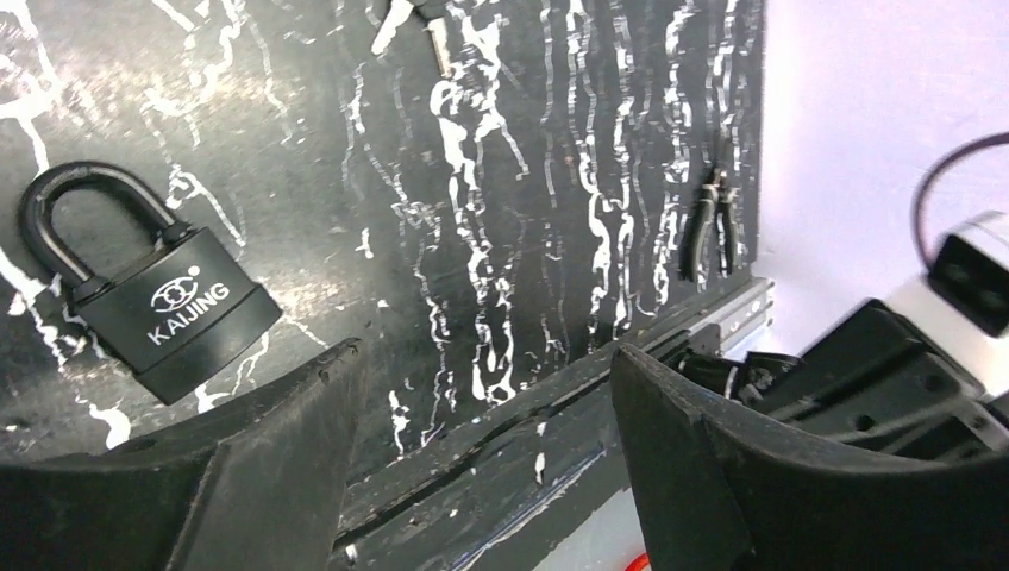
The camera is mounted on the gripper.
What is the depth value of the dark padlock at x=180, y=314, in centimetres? 19.1 centimetres
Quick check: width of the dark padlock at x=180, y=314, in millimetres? 50 millimetres
